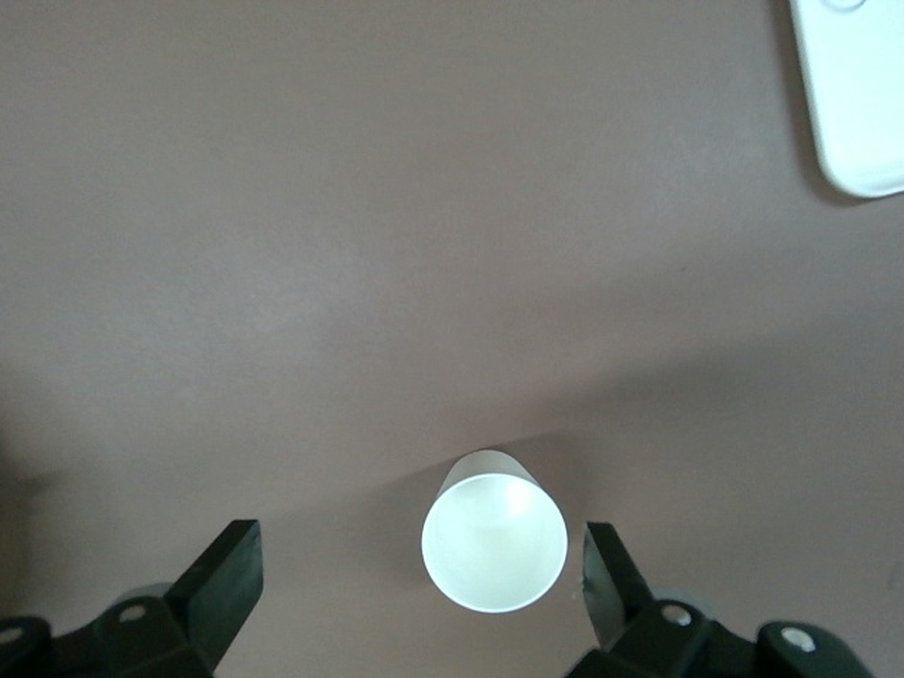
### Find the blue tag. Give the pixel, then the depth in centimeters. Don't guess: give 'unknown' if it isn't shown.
unknown

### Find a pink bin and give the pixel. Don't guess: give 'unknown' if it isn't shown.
unknown

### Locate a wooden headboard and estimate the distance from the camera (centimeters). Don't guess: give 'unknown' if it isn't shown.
unknown

### pointing line of jaws within 3.8 centimeters of the cup near (495, 541)
Don't guess: give 'unknown' if it isn't shown.
No.

